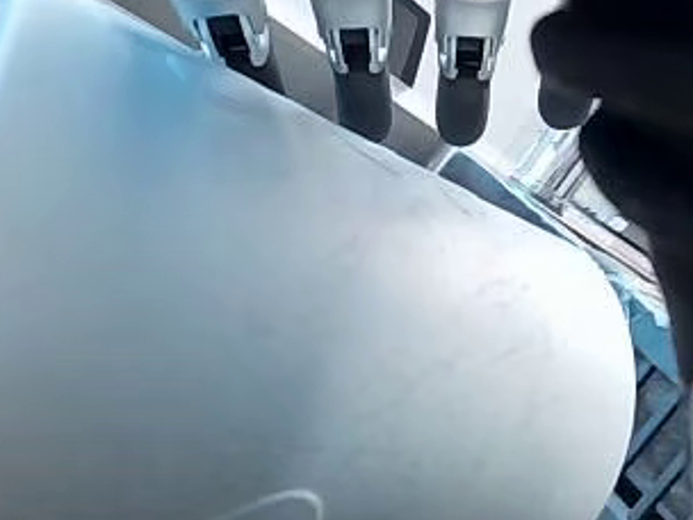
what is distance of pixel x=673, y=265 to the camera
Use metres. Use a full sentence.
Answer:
The range from the camera to pixel x=673, y=265 is 0.063 metres.
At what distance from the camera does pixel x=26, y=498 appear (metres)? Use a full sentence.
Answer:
Pixel x=26, y=498 appears at a camera distance of 0.094 metres.
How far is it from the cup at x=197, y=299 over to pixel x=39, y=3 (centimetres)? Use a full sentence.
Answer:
As the crow flies, the cup at x=197, y=299 to pixel x=39, y=3 is 3.9 centimetres.
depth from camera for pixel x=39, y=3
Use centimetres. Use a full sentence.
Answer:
The distance from the camera to pixel x=39, y=3 is 8.9 centimetres.
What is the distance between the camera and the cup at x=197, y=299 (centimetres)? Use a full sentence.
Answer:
Looking through the camera, the cup at x=197, y=299 is about 9.4 centimetres away.
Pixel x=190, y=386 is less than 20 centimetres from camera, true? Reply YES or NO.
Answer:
YES
